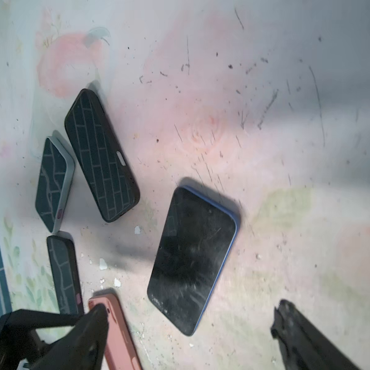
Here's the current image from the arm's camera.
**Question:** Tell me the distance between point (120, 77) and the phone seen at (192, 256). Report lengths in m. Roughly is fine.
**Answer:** roughly 0.20 metres

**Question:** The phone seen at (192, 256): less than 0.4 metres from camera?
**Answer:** Yes.

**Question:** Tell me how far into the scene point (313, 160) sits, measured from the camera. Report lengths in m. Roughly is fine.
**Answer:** The camera is 0.15 metres from point (313, 160).

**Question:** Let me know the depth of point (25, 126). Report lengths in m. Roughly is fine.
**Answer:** About 0.40 metres from the camera.

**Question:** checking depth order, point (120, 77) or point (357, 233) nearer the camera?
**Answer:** Point (357, 233) is nearer.

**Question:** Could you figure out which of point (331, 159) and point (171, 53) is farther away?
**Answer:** Point (171, 53) is further away.

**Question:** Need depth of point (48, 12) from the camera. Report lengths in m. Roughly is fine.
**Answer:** 0.31 metres from the camera.

